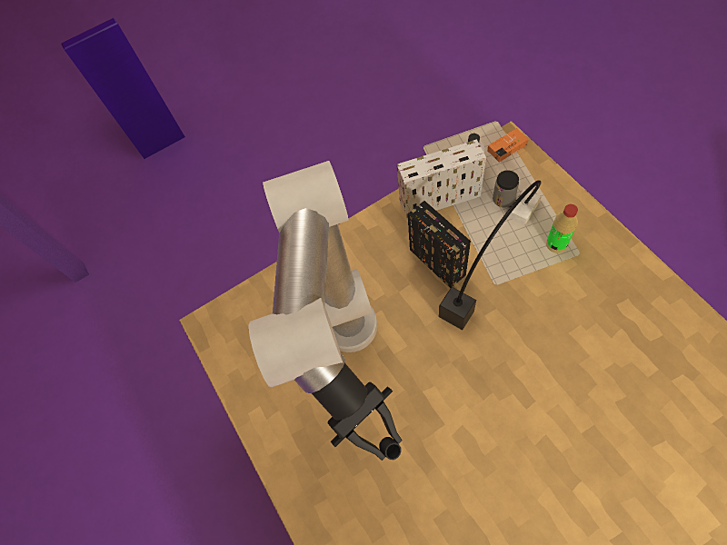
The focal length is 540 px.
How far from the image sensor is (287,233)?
2.813 ft

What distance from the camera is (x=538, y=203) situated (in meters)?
1.473

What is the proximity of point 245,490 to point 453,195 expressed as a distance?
122.2 centimetres

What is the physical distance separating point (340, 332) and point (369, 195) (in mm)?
1154

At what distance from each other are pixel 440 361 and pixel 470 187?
0.476 m

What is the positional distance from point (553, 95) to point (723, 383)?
166.9 cm

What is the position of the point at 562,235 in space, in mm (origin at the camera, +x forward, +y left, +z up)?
(1336, -490, 90)

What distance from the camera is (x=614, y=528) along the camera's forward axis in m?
1.120

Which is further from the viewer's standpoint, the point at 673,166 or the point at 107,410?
the point at 673,166

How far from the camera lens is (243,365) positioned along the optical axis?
4.483ft

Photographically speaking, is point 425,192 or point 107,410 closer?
point 425,192

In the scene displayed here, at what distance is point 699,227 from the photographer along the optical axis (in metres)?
2.131

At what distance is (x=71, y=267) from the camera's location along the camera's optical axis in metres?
2.242

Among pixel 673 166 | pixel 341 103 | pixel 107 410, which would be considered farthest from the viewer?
pixel 341 103

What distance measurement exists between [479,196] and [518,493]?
769mm

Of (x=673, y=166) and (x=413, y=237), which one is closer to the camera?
(x=413, y=237)

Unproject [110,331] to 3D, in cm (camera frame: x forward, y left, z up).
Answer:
(220.2, 102.6, -23.8)

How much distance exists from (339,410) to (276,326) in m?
0.166

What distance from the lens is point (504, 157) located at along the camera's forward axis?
5.110ft

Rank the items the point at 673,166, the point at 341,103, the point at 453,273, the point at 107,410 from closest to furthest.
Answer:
the point at 453,273, the point at 107,410, the point at 673,166, the point at 341,103

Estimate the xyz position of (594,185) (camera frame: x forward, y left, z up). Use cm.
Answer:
(226.7, -96.5, 36.2)

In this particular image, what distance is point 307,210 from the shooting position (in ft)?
2.836

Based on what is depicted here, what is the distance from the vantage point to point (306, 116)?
8.565 feet
